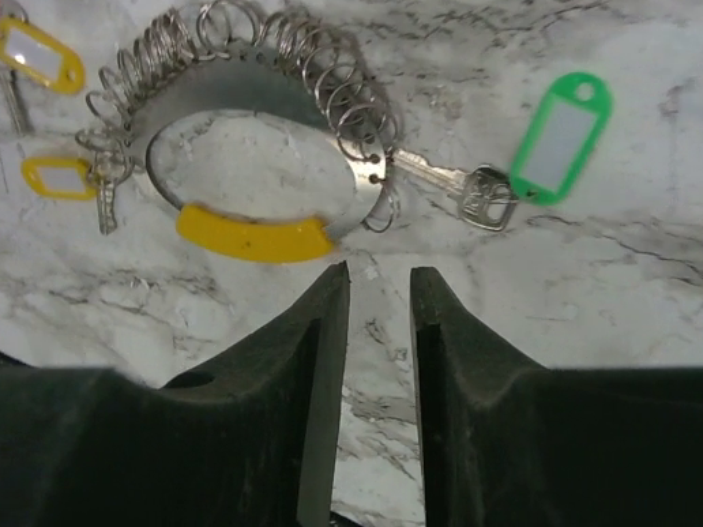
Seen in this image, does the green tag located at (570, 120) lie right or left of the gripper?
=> Right.
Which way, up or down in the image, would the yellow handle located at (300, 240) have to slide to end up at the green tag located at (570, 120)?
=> Up.
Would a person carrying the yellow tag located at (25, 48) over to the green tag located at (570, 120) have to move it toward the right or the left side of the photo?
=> Right.
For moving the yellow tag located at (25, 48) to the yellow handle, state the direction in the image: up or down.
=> Down.
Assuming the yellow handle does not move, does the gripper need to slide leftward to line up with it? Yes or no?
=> Yes.
